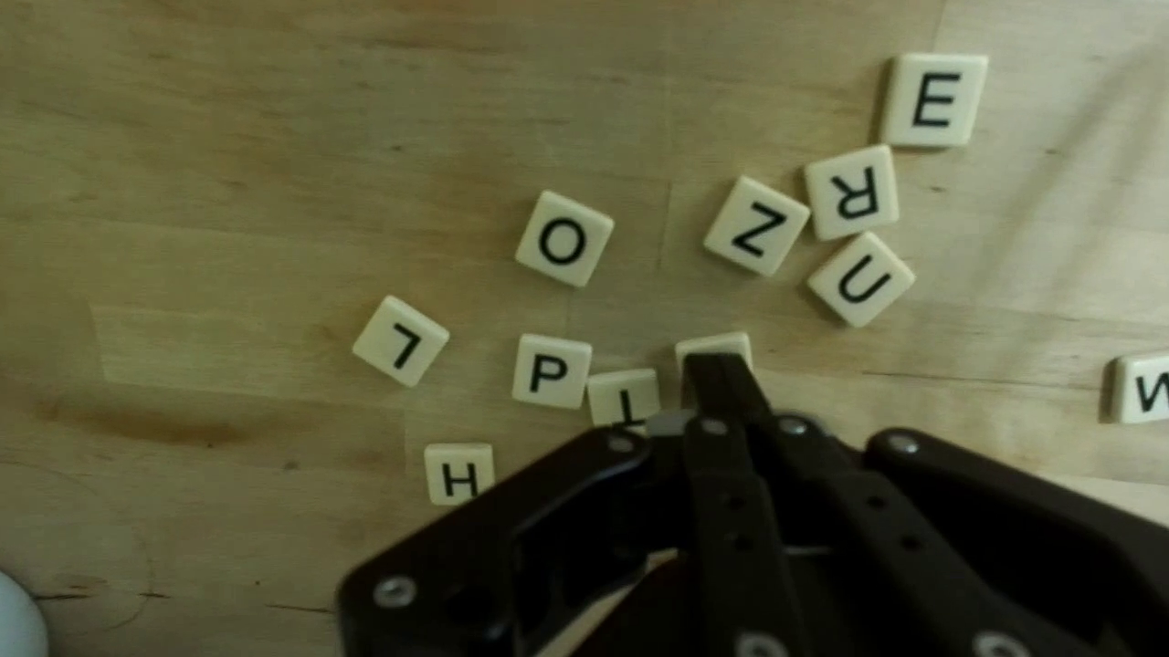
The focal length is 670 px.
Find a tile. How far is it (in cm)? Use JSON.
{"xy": [715, 344], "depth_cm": 17.2}
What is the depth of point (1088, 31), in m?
0.142
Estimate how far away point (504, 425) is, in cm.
18.5
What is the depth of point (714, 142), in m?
0.153
